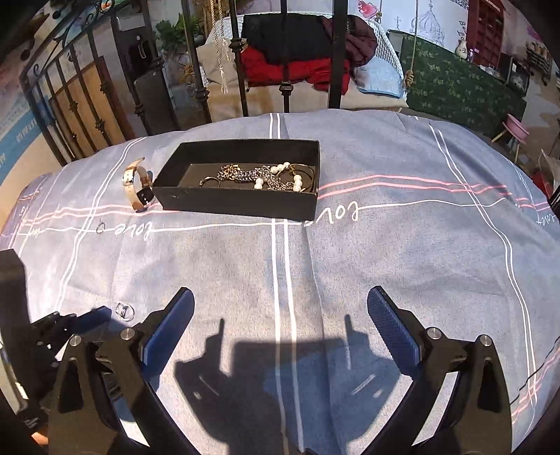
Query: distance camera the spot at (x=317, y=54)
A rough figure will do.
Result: It's about 0.81 metres away.
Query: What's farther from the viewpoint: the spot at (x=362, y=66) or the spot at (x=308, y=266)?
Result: The spot at (x=362, y=66) sits farther back.
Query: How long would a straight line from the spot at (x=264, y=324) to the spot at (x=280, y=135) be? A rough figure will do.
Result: Around 0.28 metres.
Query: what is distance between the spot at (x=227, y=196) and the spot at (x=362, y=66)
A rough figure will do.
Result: Best guess: 1.14 metres.
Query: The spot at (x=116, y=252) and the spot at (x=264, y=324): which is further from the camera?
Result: the spot at (x=116, y=252)
